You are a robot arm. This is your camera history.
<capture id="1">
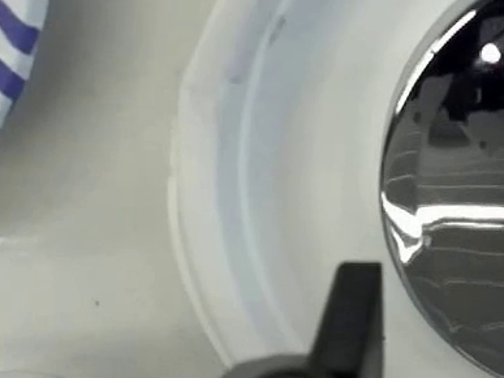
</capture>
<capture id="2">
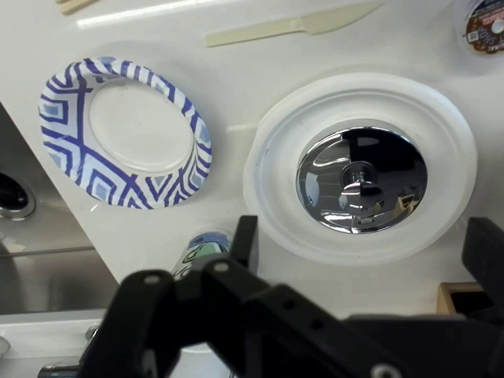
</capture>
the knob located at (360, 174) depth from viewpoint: 37.2 cm
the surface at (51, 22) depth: 34.8 cm
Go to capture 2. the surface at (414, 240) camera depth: 40.2 cm
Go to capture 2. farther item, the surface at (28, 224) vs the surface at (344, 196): the surface at (28, 224)
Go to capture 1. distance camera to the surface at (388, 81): 25.1 cm
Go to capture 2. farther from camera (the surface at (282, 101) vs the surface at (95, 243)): the surface at (95, 243)
